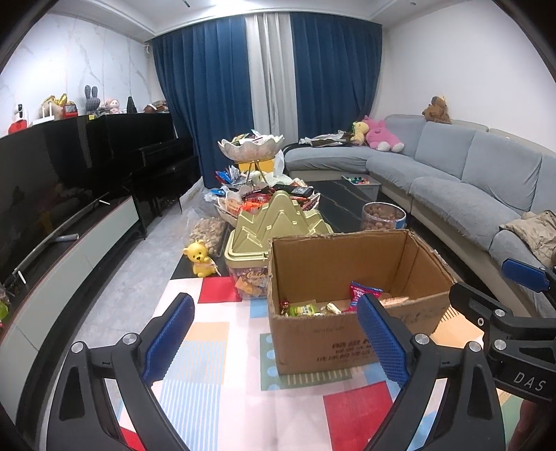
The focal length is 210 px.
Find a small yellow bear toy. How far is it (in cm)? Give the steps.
Pixel: (203, 265)
Edges: (191, 243), (208, 276)
Size in pixels = √((208 - 191)² + (276 - 243)²) = 37 px
Actual size ≈ 8.5 cm
Depth = focal length · actual size / size in pixels = 210 · 8.5 / 37 = 48.2 cm
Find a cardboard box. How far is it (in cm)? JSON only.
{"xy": [308, 268], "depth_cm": 33.7}
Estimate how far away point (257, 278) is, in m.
0.383
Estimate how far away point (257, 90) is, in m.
2.106
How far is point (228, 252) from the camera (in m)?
0.371
